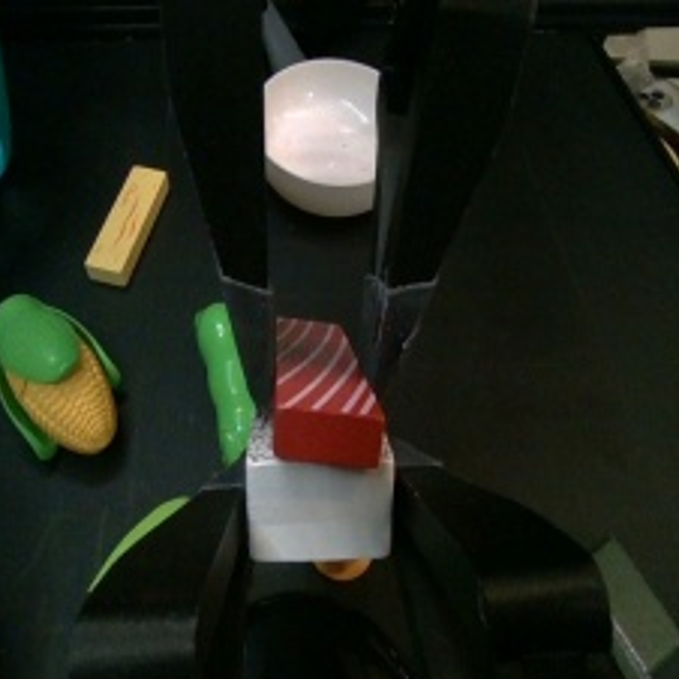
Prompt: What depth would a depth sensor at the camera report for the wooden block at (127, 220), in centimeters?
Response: approximately 30.2 cm

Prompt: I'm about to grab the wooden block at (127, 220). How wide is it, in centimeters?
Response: approximately 2.8 cm

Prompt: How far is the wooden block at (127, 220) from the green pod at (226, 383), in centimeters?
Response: approximately 12.9 cm

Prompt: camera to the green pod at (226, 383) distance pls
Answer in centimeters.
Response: approximately 23.4 cm

